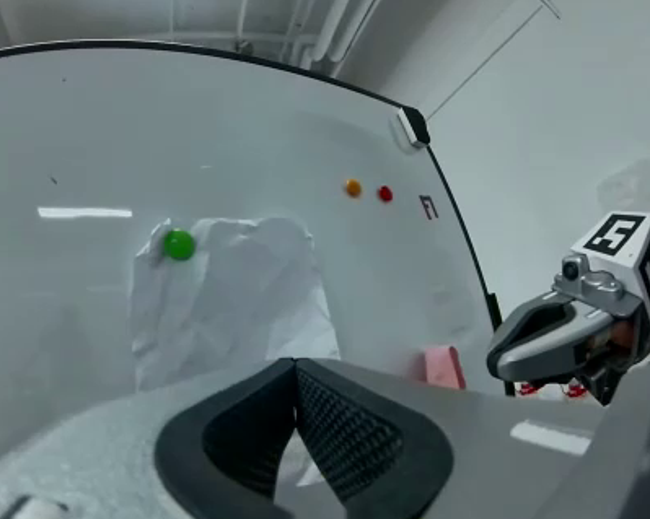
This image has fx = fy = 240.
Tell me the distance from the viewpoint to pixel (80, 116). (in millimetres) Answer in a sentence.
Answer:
The z-distance from the camera to pixel (80, 116) is 188 mm.
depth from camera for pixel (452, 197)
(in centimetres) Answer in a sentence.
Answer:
Relative to the camera, pixel (452, 197) sits at a depth of 63.7 cm.
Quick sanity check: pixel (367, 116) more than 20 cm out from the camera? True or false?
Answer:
true
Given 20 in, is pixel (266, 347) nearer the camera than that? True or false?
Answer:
true
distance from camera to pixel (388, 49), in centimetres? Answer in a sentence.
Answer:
Pixel (388, 49) has a depth from the camera of 165.1 cm.
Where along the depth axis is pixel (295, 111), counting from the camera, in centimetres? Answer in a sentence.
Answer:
Pixel (295, 111) is at a depth of 39.2 cm.
